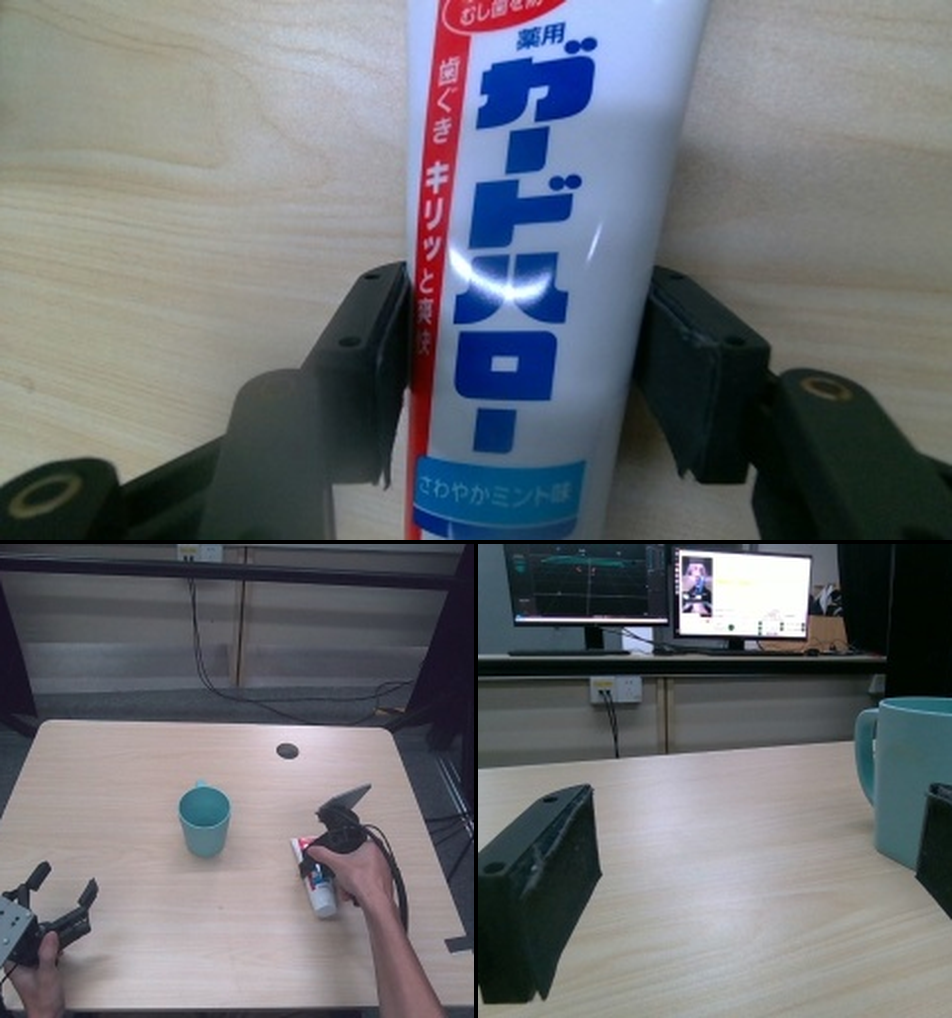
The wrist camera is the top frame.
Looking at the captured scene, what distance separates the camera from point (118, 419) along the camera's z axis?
0.154 m

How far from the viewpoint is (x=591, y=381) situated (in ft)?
0.240

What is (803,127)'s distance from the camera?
9.1 centimetres

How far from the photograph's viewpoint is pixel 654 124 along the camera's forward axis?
0.220ft

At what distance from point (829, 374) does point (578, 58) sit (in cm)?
5.5

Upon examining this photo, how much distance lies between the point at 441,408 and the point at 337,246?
0.060 metres

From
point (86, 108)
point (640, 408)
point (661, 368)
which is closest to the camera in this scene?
point (661, 368)

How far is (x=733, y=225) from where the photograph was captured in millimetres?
98

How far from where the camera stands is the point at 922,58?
0.085m

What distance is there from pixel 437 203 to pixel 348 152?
0.049 meters

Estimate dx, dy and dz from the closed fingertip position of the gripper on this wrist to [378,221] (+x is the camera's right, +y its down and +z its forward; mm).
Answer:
(-32, -18, 5)

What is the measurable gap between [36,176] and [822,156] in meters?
0.200

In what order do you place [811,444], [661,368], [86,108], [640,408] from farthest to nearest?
[86,108] > [640,408] > [661,368] > [811,444]

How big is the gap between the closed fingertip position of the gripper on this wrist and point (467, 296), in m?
0.039

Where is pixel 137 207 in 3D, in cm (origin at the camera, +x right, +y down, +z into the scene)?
(-9.3, -1.7, 13.4)

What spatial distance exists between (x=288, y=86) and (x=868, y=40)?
0.118m

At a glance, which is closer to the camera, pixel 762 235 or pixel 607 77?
pixel 607 77

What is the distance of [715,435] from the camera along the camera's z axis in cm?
6.9

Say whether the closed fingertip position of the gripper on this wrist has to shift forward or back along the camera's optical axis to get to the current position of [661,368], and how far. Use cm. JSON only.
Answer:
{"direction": "back", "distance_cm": 3.4}

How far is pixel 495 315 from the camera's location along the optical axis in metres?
0.073

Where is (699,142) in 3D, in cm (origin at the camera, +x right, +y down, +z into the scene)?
(4.5, -2.5, 9.7)

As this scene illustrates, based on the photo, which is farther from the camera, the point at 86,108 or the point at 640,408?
the point at 86,108

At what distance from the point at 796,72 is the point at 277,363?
13.7 centimetres

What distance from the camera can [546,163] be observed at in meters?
0.070

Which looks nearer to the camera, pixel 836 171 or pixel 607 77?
pixel 607 77

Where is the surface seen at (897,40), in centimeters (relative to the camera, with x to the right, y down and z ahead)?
(7.4, -4.0, 8.5)

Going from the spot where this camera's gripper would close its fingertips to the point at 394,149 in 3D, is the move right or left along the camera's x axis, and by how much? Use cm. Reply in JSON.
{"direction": "left", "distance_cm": 2.8}
